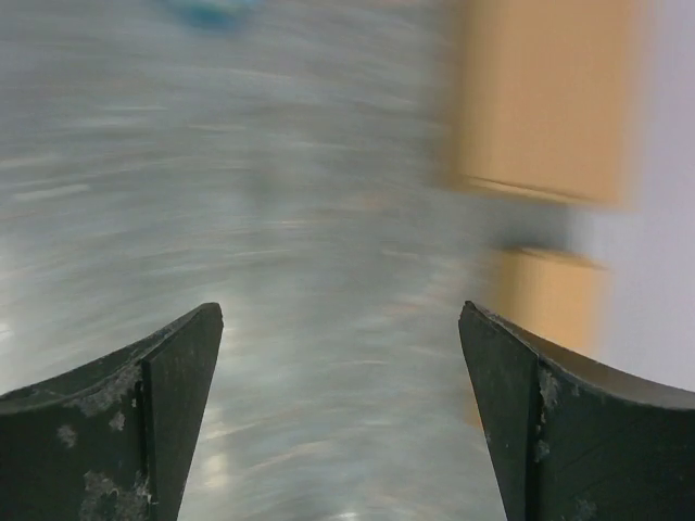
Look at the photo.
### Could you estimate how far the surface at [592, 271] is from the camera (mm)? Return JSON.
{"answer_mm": 393}

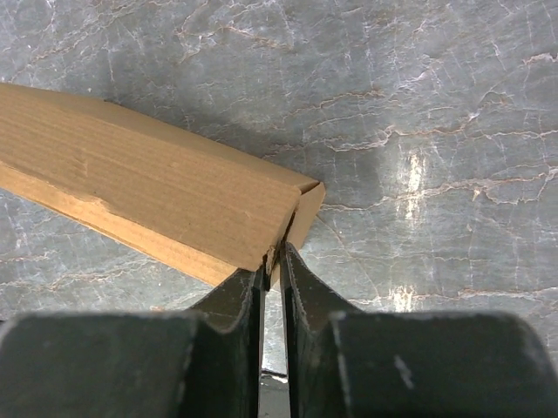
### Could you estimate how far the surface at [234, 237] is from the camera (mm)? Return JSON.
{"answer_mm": 142}

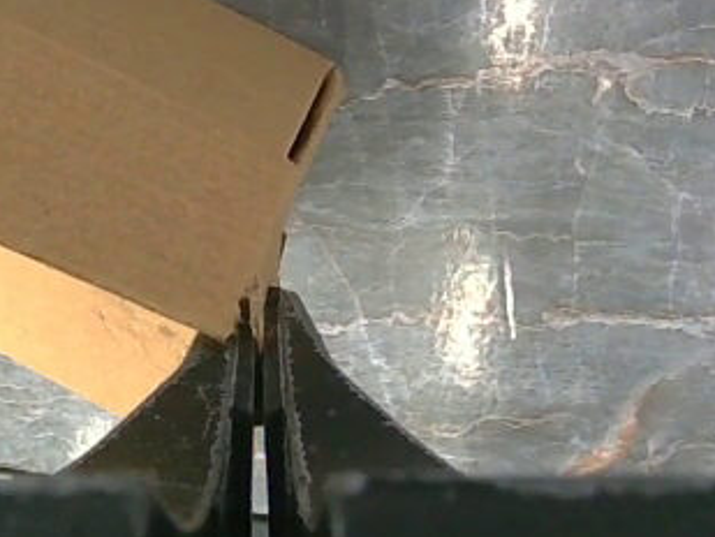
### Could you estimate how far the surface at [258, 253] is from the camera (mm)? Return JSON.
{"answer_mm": 135}

